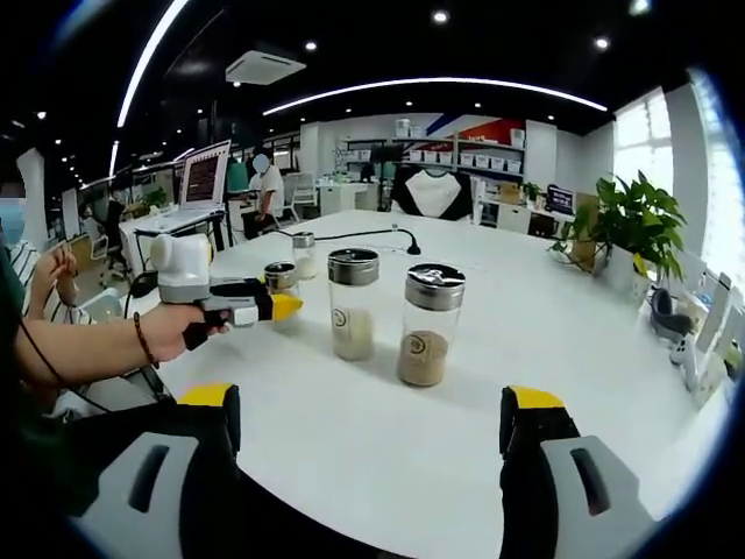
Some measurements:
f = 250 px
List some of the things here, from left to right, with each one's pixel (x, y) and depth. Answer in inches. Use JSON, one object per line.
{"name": "computer monitor", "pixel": [204, 176], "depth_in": 27.3}
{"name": "white t-shirt", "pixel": [271, 181], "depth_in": 87.6}
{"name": "glass jar", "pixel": [279, 277], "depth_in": 11.7}
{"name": "glass jar", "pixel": [303, 242], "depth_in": 17.9}
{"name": "glass jar", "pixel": [353, 273], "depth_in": 9.4}
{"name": "white storage bin", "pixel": [403, 126], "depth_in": 181.9}
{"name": "glass jar", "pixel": [434, 292], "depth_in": 7.6}
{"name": "white storage bin", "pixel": [517, 136], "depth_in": 141.4}
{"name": "green potted plant", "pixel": [531, 190], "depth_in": 96.5}

